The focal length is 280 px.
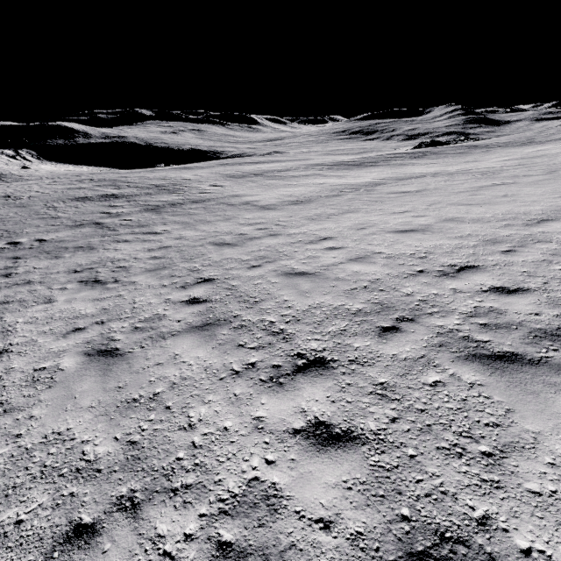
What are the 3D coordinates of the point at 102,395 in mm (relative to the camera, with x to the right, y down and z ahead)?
(-2439, 1584, 3854)

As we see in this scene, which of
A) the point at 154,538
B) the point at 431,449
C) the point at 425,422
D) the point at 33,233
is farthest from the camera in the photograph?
the point at 33,233

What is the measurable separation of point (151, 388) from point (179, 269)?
4.79m

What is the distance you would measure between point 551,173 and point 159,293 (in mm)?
19132

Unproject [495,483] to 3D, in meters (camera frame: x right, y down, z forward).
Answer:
(1.74, 1.64, 2.27)

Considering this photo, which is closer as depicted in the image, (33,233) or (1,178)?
(33,233)

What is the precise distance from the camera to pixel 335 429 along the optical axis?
2920 millimetres

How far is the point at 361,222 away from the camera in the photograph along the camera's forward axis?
1030 cm

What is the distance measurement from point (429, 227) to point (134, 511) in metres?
9.19

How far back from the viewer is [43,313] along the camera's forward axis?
257 inches

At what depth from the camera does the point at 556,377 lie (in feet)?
10.1

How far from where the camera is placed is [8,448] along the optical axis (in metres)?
3.29

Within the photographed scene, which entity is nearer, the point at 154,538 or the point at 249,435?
the point at 154,538

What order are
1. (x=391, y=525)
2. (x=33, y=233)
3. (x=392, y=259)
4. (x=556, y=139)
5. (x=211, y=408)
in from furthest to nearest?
(x=556, y=139) → (x=33, y=233) → (x=392, y=259) → (x=211, y=408) → (x=391, y=525)

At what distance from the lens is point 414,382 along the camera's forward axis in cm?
331

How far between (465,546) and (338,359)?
2.10 m

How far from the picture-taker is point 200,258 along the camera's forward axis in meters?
8.88

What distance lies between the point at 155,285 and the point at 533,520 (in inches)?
294

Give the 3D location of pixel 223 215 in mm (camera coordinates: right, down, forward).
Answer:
(-2944, -3348, 14383)

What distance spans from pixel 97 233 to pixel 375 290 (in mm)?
12669

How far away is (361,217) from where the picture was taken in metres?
11.0

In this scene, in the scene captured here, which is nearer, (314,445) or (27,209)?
(314,445)

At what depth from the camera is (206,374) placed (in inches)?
156
